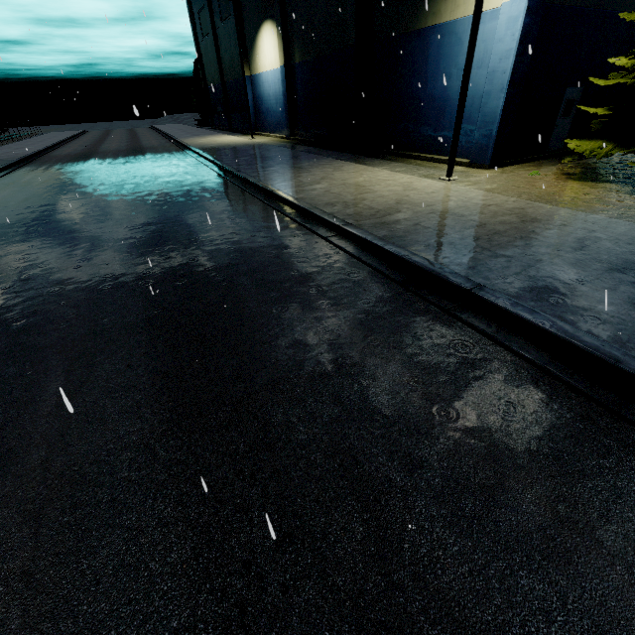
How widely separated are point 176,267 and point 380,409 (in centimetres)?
534

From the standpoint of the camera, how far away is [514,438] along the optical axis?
10.0 feet

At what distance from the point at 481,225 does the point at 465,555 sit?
6.78 m

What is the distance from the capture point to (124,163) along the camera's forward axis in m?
20.7

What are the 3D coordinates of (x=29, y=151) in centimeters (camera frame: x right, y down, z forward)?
(-2532, -1460, 2789)

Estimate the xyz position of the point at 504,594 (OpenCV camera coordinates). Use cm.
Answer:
(124, 184, 211)

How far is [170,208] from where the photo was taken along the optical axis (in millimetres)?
10695

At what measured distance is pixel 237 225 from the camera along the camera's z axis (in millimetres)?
8867

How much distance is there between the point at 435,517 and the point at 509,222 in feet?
23.1

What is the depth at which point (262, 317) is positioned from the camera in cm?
498

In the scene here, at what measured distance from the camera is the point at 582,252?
582 cm

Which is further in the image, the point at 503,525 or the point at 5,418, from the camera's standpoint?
the point at 5,418

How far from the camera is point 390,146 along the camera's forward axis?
60.3ft

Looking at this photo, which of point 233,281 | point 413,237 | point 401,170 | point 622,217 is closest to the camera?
point 233,281

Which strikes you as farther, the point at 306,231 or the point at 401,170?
the point at 401,170

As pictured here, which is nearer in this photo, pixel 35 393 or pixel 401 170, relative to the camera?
pixel 35 393

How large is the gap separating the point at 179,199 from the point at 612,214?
13119mm

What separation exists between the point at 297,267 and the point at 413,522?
4895 millimetres

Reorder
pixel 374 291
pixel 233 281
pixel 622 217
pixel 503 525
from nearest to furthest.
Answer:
pixel 503 525
pixel 374 291
pixel 233 281
pixel 622 217

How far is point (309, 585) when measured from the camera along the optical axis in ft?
7.19

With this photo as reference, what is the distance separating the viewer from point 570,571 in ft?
7.20

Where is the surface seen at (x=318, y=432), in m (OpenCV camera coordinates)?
(0.02, 1.16, 3.21)

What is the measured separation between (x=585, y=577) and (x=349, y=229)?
6508mm
